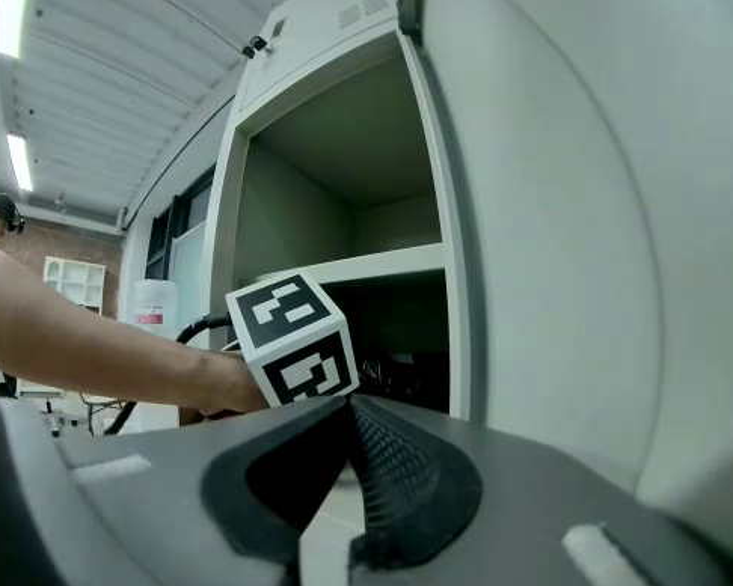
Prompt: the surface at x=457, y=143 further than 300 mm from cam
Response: nope

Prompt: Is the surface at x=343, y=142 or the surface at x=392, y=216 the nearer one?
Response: the surface at x=343, y=142

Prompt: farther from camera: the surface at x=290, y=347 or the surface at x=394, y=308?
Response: the surface at x=394, y=308

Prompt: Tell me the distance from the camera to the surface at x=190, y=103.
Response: around 1193 mm

